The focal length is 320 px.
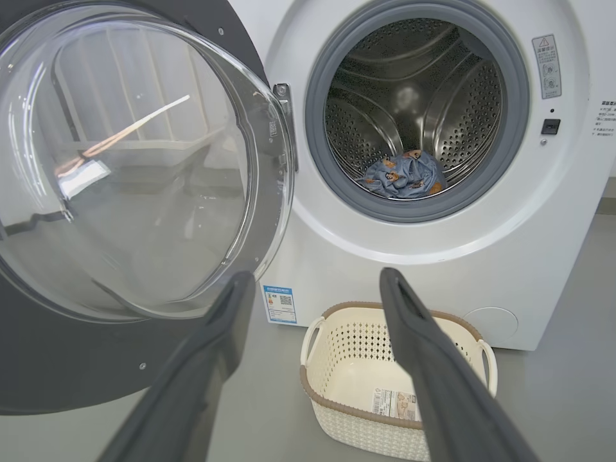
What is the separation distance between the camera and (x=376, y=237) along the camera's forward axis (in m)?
0.559

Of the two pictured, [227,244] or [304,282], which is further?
[304,282]

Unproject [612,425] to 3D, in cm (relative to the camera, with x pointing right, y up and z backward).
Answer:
(49.0, -31.5, -46.1)

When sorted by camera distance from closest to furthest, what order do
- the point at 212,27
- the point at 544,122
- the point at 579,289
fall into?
the point at 212,27
the point at 544,122
the point at 579,289

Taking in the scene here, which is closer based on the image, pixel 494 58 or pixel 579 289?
pixel 494 58

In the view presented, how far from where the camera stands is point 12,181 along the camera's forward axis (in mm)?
200

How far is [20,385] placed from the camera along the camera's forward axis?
0.747 ft

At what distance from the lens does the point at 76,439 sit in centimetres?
55.9

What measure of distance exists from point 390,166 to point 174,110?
417 millimetres

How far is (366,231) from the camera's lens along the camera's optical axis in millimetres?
557

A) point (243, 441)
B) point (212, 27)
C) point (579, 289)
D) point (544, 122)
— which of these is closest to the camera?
point (212, 27)

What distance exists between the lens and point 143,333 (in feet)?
1.041

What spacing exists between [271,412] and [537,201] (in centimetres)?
56.2

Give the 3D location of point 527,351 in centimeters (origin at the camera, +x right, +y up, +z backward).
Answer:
(44.1, -24.4, -60.3)

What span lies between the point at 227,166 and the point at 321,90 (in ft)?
0.647

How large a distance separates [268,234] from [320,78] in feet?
0.794

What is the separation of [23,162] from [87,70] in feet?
0.255

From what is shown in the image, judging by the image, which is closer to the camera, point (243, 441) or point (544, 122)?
point (544, 122)

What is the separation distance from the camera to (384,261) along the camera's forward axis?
0.558m

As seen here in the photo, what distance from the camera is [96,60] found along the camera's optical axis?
8.87 inches

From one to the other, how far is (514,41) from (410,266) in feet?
1.188

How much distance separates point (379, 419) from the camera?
1.290 ft

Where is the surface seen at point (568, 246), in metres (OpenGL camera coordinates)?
(0.402, -0.024, -0.455)
